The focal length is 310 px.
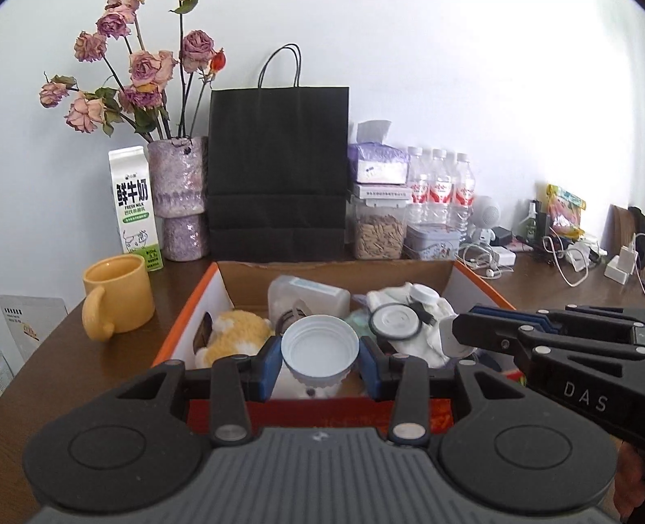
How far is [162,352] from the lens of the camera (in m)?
0.200

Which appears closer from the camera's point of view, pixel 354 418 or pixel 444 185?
pixel 354 418

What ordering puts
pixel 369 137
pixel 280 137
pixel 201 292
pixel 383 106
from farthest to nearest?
pixel 383 106, pixel 369 137, pixel 280 137, pixel 201 292

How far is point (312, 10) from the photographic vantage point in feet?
1.609

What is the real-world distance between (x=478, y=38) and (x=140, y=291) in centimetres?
88.7

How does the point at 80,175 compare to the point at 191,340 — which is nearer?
the point at 191,340

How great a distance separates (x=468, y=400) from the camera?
6.9cm

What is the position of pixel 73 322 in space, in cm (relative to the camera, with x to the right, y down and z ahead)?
(-36.7, 8.7, 33.1)

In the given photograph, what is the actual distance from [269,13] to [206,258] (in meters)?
0.547

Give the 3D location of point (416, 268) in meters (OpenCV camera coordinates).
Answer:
(0.126, 0.009, 0.395)

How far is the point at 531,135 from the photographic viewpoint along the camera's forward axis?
63.4 centimetres

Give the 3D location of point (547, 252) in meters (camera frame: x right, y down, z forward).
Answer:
(0.580, -0.027, 0.627)

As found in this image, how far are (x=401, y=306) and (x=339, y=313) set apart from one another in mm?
65

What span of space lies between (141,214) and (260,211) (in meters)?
0.222

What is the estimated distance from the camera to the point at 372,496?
0.132 feet

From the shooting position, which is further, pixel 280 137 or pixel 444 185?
pixel 444 185

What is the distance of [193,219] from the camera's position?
21.29 inches

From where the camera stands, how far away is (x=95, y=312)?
0.268 m

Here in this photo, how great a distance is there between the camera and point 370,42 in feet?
1.741

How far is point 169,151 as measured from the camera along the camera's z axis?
0.466m

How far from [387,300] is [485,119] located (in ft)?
1.990

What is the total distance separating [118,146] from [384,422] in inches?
28.86

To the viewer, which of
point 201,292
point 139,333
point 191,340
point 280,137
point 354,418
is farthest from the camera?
point 280,137
